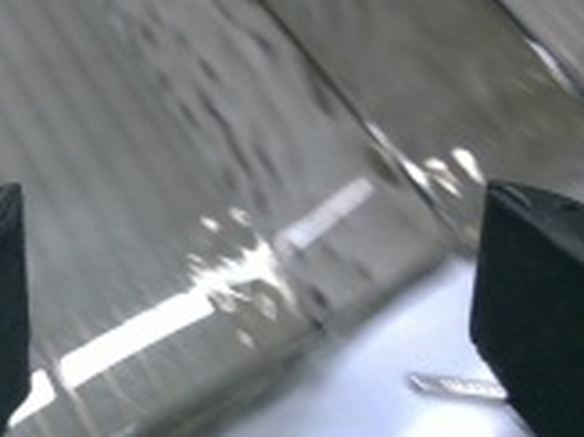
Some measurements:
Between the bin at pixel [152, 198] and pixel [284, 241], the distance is four centimetres.
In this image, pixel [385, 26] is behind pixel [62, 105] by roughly five centimetres.
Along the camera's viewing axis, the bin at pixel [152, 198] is twenty-three centimetres out.
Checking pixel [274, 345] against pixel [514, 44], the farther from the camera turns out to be pixel [514, 44].
